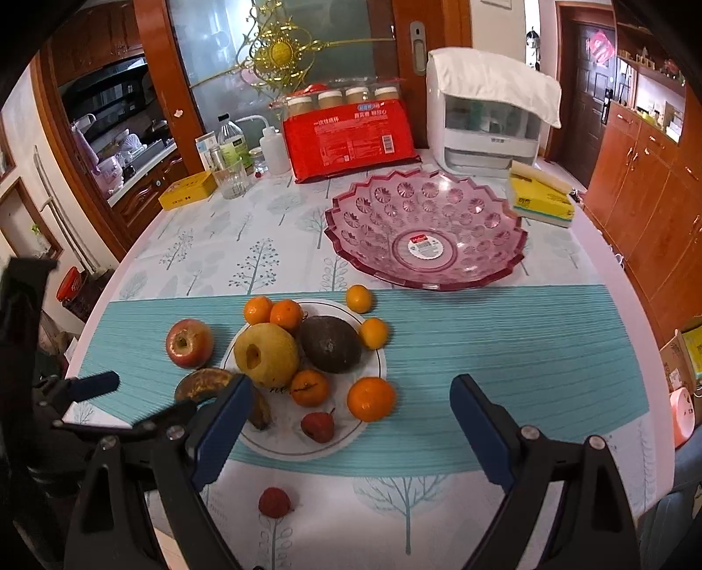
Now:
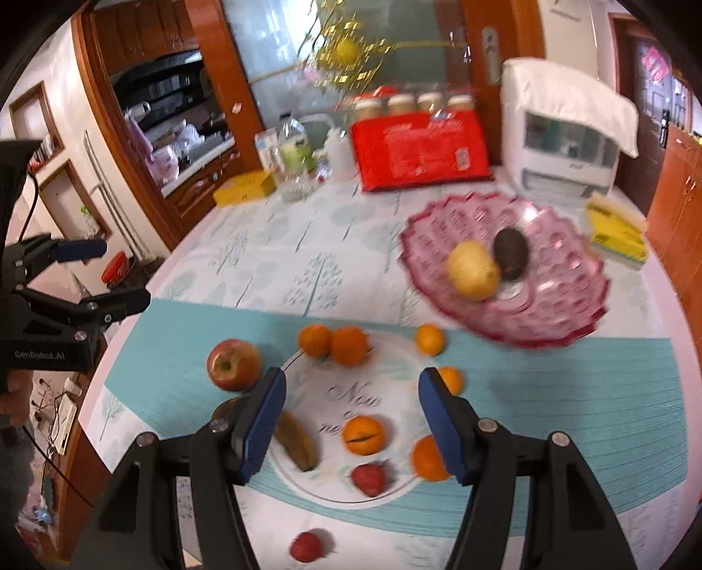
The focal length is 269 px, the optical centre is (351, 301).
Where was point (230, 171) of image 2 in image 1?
[172, 176]
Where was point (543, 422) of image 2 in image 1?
[474, 361]
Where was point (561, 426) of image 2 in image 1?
[496, 364]
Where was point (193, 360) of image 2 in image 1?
[153, 349]
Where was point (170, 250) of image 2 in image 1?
[119, 260]
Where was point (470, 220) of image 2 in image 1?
[393, 195]
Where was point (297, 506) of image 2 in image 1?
[258, 465]
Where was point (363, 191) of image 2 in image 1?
[297, 181]
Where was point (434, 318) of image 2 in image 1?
[361, 280]
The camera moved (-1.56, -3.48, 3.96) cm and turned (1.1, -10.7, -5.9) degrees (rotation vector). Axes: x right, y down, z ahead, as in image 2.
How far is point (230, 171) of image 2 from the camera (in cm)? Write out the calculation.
Same point in image 1: (172, 176)
Lens distortion: too large to triangulate
Estimated depth: about 157.2 cm
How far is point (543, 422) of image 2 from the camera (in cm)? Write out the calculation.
Same point in image 1: (474, 361)
Lens distortion: too large to triangulate
Estimated depth: about 20.3 cm
